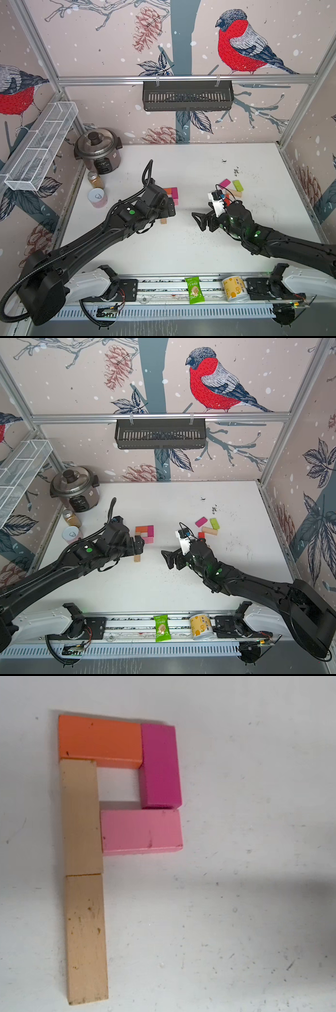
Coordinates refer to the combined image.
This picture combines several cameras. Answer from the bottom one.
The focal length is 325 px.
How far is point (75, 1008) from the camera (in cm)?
21.3
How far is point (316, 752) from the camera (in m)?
0.32
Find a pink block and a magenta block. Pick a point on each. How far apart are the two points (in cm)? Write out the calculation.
Pink block: at (140, 832), depth: about 23.2 cm
Magenta block: at (160, 766), depth: about 24.5 cm
Offset in the image plane: about 4.9 cm
Depth offset = 24.5 - 23.2 = 1.3 cm
Total distance = sqrt(offset in the image plane^2 + depth offset^2) = sqrt(4.9^2 + 1.3^2) = 5.1 cm
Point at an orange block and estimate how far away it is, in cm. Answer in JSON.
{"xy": [99, 738], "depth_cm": 23.2}
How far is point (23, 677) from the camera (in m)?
0.24
